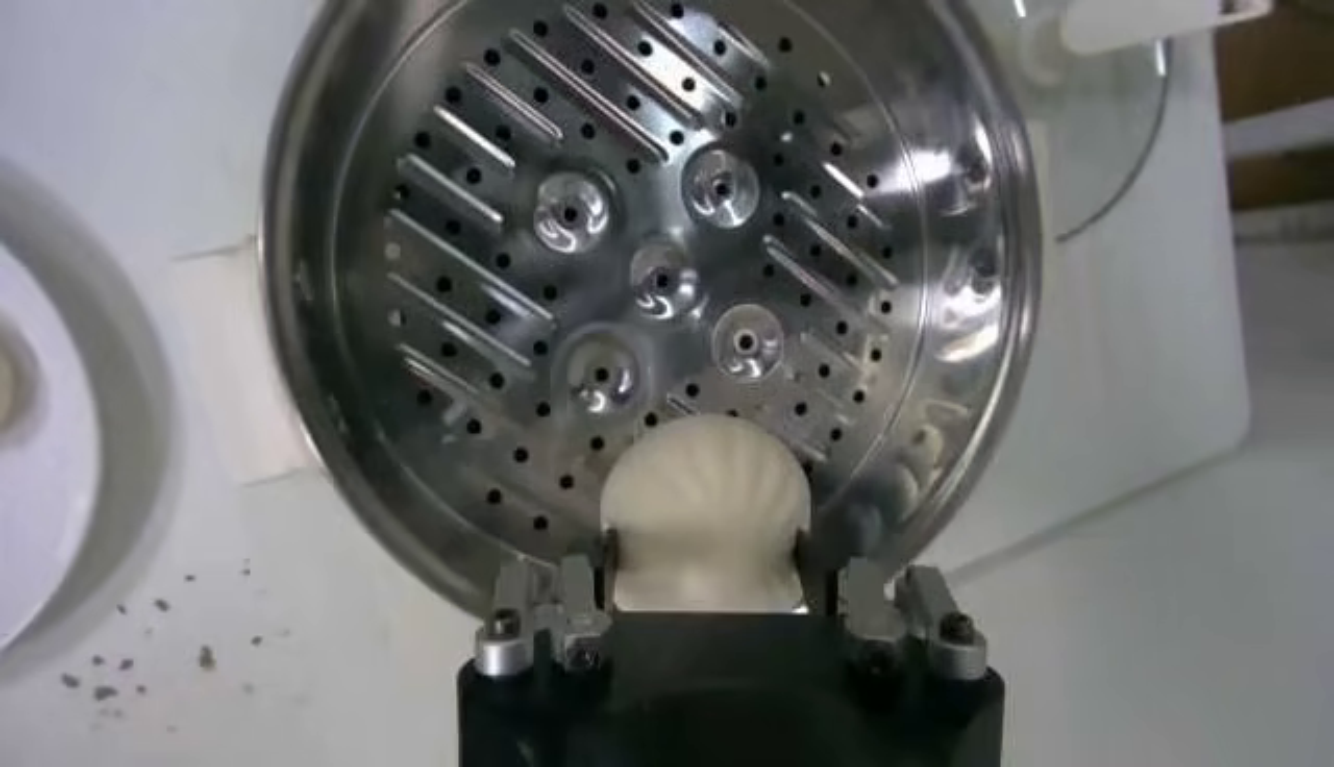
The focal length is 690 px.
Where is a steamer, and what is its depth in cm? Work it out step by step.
Position in the image: (378, 251)
Opposite edges: (272, 307), (1032, 307)
Apparent span = 1032 - 272 = 760 px
Actual span ≈ 29.5 cm
Depth = focal length × actual span / apparent span = 690 × 29.5 / 760 = 26.8 cm
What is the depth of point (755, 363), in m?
0.340
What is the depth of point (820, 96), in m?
0.330
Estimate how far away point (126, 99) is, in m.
0.381
